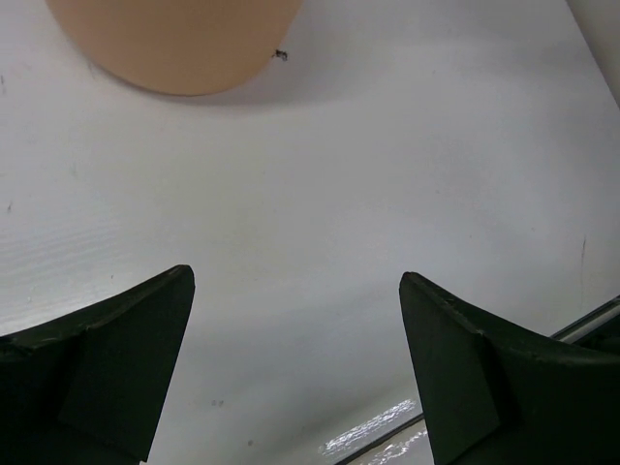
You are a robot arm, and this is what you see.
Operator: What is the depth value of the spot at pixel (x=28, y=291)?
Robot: Along the camera's viewing axis, the spot at pixel (x=28, y=291) is 265 mm out.
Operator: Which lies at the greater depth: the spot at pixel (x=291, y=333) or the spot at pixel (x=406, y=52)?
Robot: For the spot at pixel (x=291, y=333) versus the spot at pixel (x=406, y=52), the deeper object is the spot at pixel (x=406, y=52).
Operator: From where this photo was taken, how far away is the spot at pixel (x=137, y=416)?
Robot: Along the camera's viewing axis, the spot at pixel (x=137, y=416) is 104 mm out.
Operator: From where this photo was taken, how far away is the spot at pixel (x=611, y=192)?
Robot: The z-distance from the camera to the spot at pixel (x=611, y=192) is 535 mm.
